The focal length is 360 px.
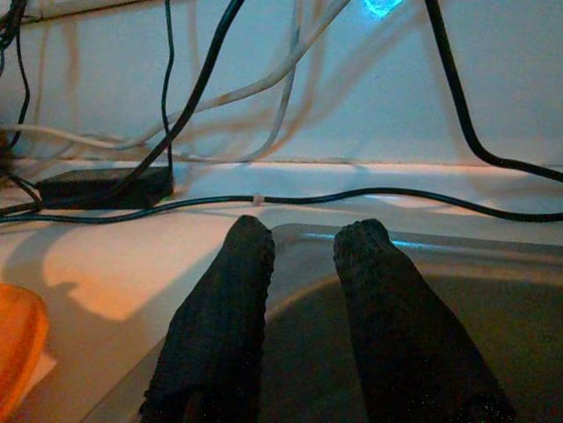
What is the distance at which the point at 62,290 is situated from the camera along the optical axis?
224 millimetres

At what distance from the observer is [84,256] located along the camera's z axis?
0.27 meters

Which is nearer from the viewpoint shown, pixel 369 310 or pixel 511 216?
pixel 369 310

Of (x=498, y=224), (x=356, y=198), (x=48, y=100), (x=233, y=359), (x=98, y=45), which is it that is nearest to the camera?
(x=233, y=359)

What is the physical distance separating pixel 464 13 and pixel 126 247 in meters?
0.31

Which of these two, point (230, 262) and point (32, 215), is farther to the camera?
point (32, 215)

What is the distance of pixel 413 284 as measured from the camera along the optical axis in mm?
73

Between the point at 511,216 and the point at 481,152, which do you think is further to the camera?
the point at 511,216

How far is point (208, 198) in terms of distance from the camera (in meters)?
0.35

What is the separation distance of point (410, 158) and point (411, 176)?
0.02 m

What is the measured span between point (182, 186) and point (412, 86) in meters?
0.25

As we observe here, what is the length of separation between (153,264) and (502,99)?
291mm

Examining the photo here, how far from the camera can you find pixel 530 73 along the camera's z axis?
255 millimetres

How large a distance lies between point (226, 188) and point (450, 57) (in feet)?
0.78

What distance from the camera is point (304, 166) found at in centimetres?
34.0

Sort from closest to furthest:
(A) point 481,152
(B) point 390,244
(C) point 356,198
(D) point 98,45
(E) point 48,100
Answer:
1. (B) point 390,244
2. (A) point 481,152
3. (C) point 356,198
4. (D) point 98,45
5. (E) point 48,100

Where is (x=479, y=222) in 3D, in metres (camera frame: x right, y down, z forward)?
(0.152, 0.011, 0.265)

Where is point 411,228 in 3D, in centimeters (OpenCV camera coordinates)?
(9.9, 1.6, 26.6)

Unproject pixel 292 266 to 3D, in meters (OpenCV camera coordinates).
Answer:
(0.007, 0.039, 0.235)

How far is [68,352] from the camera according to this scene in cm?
16.8

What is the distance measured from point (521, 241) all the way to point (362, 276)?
0.21 metres

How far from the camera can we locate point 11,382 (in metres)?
0.15

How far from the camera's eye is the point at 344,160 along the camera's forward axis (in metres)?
0.33
